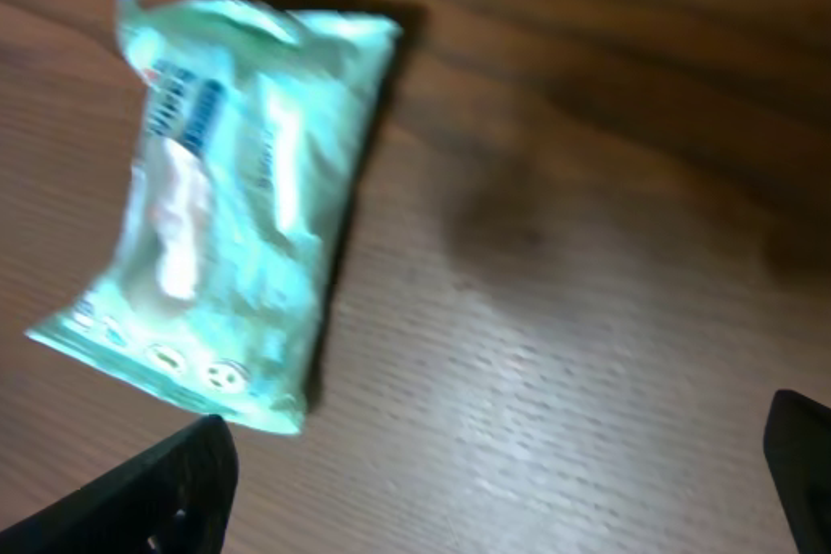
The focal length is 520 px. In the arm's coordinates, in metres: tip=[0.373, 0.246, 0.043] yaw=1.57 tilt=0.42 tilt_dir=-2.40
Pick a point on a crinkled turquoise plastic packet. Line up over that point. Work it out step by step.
Crinkled turquoise plastic packet: pixel (193, 320)
Going straight down, the gripper lands at: (542, 367)
Gap right in the picture ≈ -0.083 m
Gap up in the picture ≈ 0.015 m
Picture right, in the arm's axes = (cos(yaw), sin(yaw)) = (cos(1.57), sin(1.57)) = (0.001, 1.000)
Picture up, in the arm's axes = (-sin(yaw), cos(yaw)) = (-1.000, 0.001)
Move = gap right · picture right + gap up · picture up = -0.083 · (0.001, 1.000) + 0.015 · (-1.000, 0.001) = (-0.015, -0.083) m
New position = tip + move = (0.373, 0.246) + (-0.015, -0.083) = (0.358, 0.163) m
Length of the move = √((-0.015)² + (-0.083)²) = 0.084 m
Lined up to begin with (within 0.02 m)? 0.084 ≥ 0.02, so no
